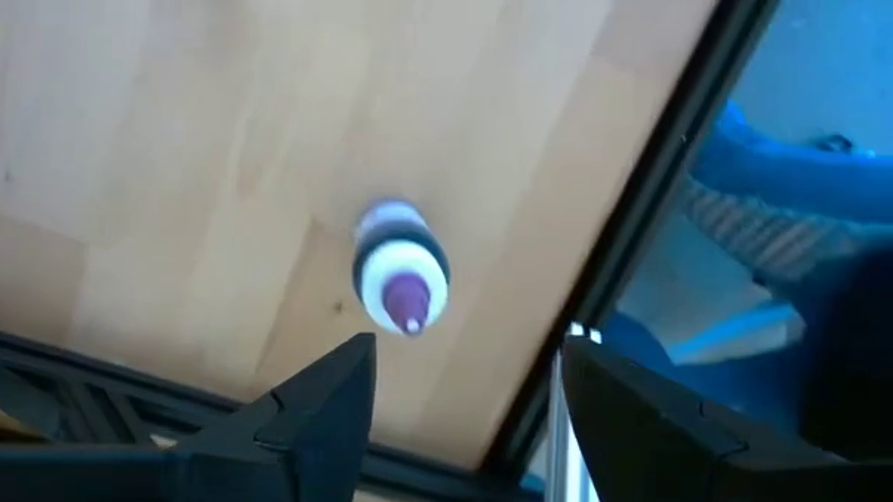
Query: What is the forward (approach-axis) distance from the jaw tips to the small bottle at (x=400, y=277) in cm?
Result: 4.2cm
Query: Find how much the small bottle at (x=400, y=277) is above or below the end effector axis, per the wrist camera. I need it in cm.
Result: Up: 0.3cm
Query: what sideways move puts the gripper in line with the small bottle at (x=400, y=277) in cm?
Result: Left: 1.7cm
